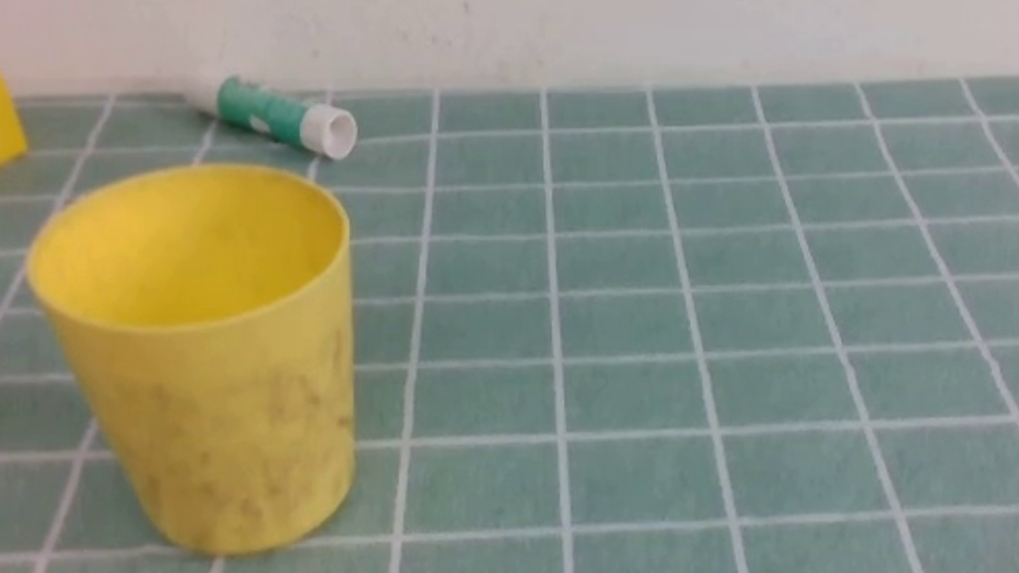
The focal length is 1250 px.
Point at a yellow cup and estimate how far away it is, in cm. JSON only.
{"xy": [203, 365], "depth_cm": 29.9}
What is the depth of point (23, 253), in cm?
48.6
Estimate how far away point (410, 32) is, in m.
0.592
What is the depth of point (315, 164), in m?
0.544
